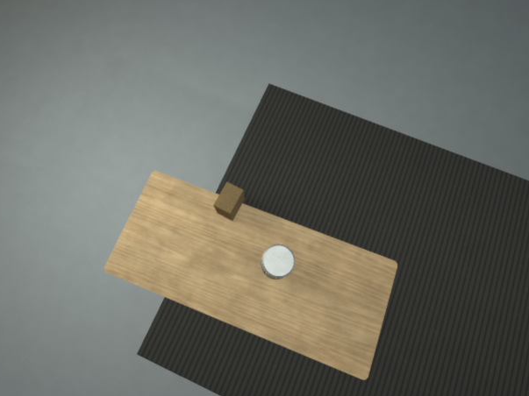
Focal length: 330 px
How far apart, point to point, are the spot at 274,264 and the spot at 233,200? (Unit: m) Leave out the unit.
0.179
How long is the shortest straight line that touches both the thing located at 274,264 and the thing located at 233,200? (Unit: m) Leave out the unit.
0.119
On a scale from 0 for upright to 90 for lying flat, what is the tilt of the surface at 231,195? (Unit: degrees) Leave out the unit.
90
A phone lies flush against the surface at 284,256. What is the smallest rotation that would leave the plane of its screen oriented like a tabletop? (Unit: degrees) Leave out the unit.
0
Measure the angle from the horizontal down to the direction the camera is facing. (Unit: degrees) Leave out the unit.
74
